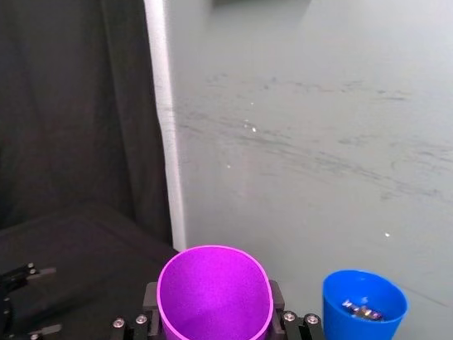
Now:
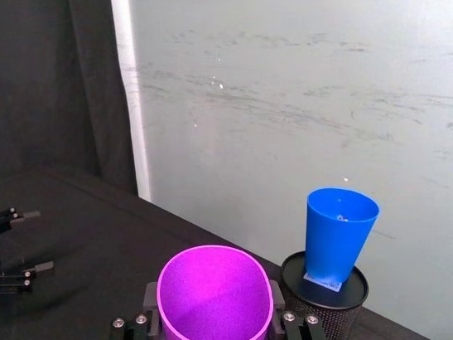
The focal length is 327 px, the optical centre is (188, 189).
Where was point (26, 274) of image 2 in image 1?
[33, 338]
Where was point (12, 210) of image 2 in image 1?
[31, 265]
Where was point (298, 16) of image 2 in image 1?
[332, 63]
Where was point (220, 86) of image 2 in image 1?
[253, 129]
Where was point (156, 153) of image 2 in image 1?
[191, 190]
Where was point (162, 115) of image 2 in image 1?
[197, 154]
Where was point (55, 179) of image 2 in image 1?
[88, 219]
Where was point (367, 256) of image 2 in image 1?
[415, 322]
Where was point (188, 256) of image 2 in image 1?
moved
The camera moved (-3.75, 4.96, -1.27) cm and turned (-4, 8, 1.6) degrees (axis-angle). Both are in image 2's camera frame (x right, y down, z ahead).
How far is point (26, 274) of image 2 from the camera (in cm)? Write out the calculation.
Match in image 1: (33, 338)
Lens distortion: small
With the camera's turn undone = (33, 338) rotated by (4, -8, -1.6) degrees = (-17, 327)
Shift in y = 327 − 274 = 53 px
Pixels from centre = 327 − 189 = 138 px
Depth = (focal length × move down − pixels from centre × move ahead) / shift = (327 × 4.96 − 138 × (-1.27)) / 53 = (1621.92 − (-175.26)) / 53 = 1797.18 / 53 = 33.9 cm
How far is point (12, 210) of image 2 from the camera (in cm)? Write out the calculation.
Match in image 1: (31, 265)
Lens distortion: small
With the camera's turn undone = (31, 265) rotated by (4, -8, -1.6) degrees = (-25, 252)
Shift in y = 252 − 210 = 42 px
Pixels from centre = 252 − 189 = 63 px
Depth = (focal length × move down − pixels from centre × move ahead) / shift = (327 × 4.96 − 63 × (-1.27)) / 42 = (1621.92 − (-80.01)) / 42 = 1701.93 / 42 = 40.5 cm
